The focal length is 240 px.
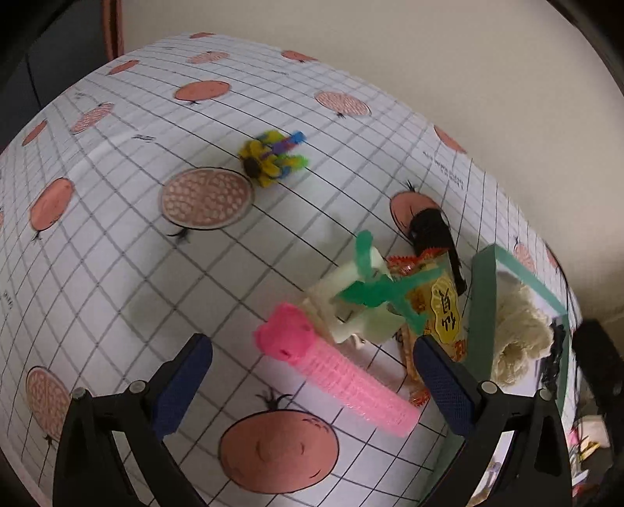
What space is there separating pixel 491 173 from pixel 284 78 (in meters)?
0.344

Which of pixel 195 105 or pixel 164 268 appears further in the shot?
pixel 195 105

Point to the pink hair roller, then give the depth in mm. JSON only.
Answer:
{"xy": [335, 370], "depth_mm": 109}

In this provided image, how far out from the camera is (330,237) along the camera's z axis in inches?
6.54

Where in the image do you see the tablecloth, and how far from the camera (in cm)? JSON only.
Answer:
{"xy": [117, 241], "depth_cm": 12.8}

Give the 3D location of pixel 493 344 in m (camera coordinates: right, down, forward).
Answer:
(0.133, 0.055, 0.131)

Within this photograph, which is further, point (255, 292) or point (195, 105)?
point (195, 105)

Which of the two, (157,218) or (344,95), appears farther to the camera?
(344,95)

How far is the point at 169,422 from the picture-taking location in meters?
0.059

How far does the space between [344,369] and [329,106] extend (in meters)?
0.271

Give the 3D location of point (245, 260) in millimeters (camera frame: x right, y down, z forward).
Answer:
(-41, -5, 146)

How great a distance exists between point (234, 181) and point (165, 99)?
179mm

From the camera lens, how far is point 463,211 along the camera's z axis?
222mm

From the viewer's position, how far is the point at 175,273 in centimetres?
13.2

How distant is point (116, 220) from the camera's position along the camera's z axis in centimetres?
13.2

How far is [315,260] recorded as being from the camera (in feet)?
0.515

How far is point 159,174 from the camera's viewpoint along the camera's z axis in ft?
0.504

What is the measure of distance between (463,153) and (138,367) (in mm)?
442

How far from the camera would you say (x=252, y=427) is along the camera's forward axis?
110 mm

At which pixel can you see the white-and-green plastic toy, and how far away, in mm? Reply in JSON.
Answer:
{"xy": [367, 300], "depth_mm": 122}
